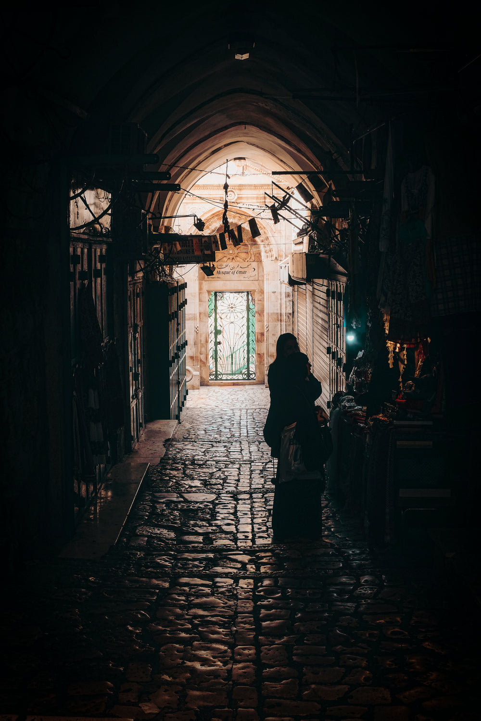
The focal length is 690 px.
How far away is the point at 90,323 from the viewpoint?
7.39 metres

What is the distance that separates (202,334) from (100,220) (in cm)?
1257

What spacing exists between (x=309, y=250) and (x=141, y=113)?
502cm

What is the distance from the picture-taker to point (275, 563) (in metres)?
6.27

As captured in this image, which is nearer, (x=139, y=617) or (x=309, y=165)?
(x=139, y=617)

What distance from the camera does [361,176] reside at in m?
9.35

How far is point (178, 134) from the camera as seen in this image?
11.8 metres

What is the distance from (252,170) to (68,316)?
44.7 feet

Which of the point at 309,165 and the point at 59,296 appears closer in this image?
the point at 59,296

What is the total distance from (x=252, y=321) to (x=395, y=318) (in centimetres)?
1564

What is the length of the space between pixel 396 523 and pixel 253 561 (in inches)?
53.4

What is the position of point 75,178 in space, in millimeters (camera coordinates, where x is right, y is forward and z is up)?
(-1722, 7160, 1895)

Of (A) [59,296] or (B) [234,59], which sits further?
(B) [234,59]

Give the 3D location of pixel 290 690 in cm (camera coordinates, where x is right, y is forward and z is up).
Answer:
(29, 406, -195)

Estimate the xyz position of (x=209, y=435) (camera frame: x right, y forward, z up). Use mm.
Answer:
(-569, 12609, -1377)

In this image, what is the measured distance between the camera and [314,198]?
13.5m

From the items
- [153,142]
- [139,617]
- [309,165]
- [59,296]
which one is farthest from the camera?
[309,165]

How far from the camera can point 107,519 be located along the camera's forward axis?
730cm

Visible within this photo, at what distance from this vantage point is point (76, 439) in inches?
279

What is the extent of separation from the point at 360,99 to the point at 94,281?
3908 millimetres

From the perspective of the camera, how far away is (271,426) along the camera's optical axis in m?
6.89

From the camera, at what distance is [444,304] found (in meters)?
5.63

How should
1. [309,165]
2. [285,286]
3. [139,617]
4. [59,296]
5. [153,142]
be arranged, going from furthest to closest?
[285,286] > [309,165] > [153,142] > [59,296] > [139,617]
